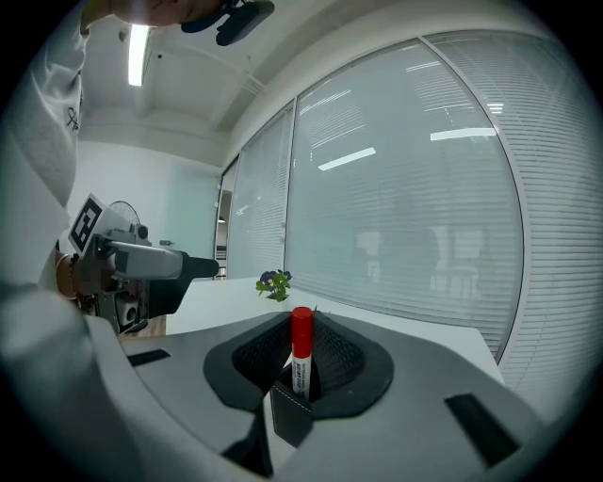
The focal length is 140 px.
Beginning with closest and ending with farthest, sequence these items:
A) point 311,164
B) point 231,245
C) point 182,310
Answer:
1. point 182,310
2. point 311,164
3. point 231,245

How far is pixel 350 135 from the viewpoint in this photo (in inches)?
23.62

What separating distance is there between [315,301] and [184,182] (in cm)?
267.3

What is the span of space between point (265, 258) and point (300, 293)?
420 mm

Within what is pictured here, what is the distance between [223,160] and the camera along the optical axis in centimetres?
225.3

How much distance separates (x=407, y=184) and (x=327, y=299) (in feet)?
1.928

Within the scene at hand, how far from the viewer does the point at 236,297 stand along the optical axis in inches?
22.37

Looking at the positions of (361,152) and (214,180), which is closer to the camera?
(361,152)

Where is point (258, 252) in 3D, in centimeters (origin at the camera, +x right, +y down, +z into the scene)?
(-35.0, 8.2, 109.3)

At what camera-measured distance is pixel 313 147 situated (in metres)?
0.766

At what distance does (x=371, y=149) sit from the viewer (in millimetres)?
528

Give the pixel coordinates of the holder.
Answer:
[285,421]

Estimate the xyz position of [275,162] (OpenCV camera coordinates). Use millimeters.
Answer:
(-218, -639, 1035)

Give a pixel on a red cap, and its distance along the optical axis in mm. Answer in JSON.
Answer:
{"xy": [301, 351], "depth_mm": 95}

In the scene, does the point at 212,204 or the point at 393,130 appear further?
the point at 212,204

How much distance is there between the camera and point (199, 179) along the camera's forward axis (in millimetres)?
2006

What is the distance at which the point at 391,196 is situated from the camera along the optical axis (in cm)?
48.0

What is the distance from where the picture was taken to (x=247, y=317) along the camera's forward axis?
1.340ft

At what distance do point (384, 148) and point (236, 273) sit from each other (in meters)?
1.541
